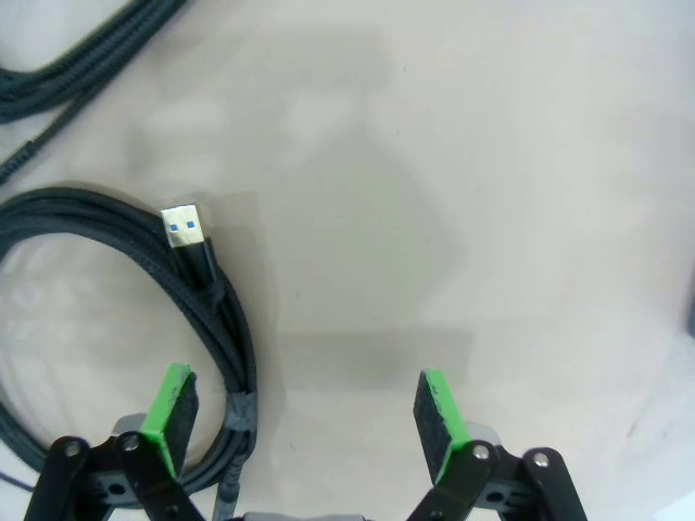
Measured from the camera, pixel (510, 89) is 127 mm away.
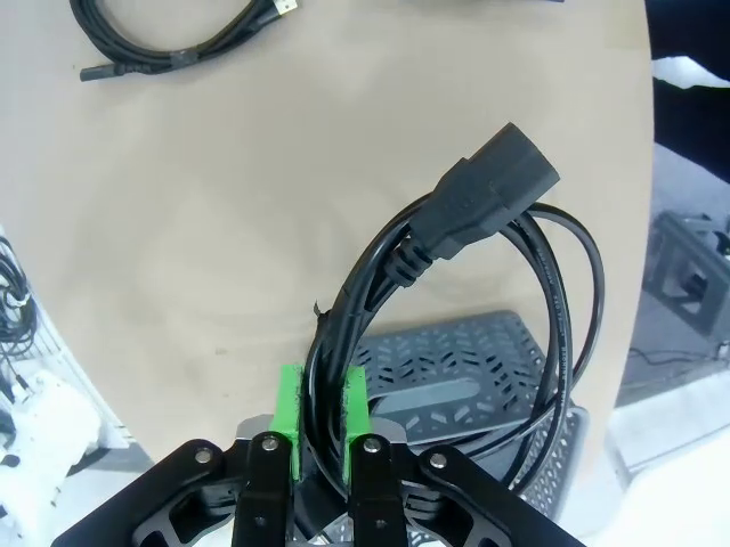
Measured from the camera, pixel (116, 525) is 67 mm away.
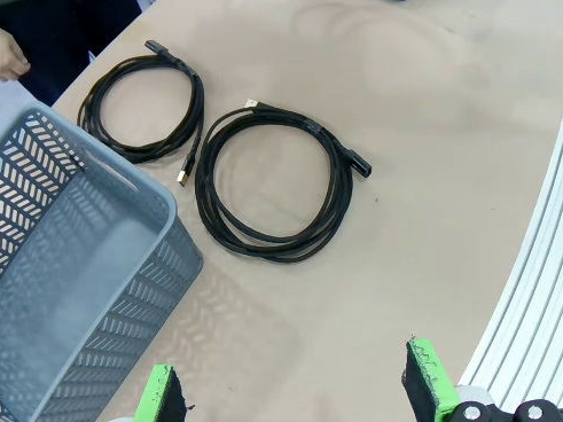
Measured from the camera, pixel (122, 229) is 428 mm away.
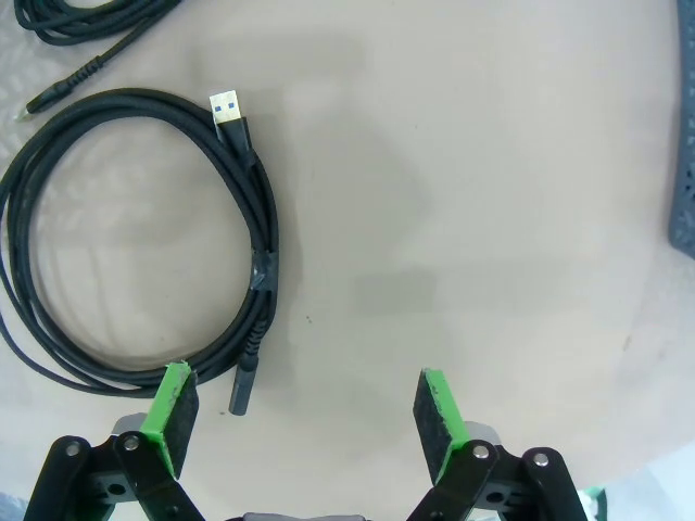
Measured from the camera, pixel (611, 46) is 160 mm away.
